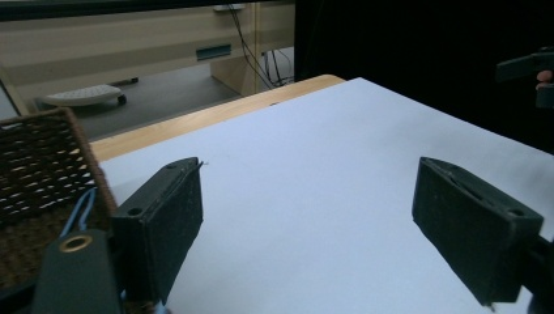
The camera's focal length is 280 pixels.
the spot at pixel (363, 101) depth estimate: 61.5 centimeters
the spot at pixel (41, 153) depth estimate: 29.7 centimeters
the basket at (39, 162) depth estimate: 30.0 centimeters
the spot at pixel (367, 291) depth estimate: 27.3 centimeters
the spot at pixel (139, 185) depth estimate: 37.3 centimeters
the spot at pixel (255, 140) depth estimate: 46.9 centimeters
